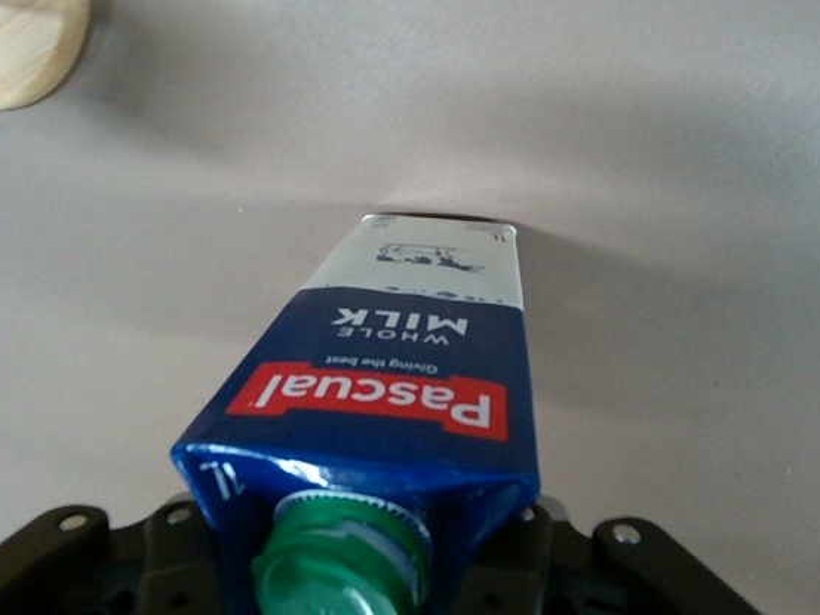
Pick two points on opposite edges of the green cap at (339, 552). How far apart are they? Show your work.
True size ≈ 3.0 cm
Endpoints: (261, 552), (429, 552)
Size in pixels = 429 - 261 = 168 px
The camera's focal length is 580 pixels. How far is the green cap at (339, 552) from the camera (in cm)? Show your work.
Distance = focal length · true size / size in pixels = 580 · 3.0 / 168 = 10.4 cm
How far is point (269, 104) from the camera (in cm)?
28.8
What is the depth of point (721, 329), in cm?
29.4
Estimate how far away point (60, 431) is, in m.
0.366
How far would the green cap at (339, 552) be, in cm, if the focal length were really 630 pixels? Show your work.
Distance = focal length · true size / size in pixels = 630 · 3.0 / 168 = 11.2 cm
